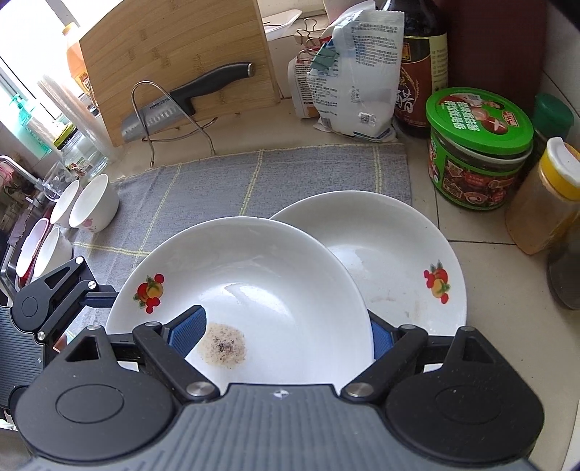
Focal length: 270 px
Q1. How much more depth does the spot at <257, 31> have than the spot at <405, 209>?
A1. 5.0 centimeters

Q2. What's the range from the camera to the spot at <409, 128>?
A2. 26.3 centimeters

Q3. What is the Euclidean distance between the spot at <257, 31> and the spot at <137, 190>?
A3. 31.6 centimeters

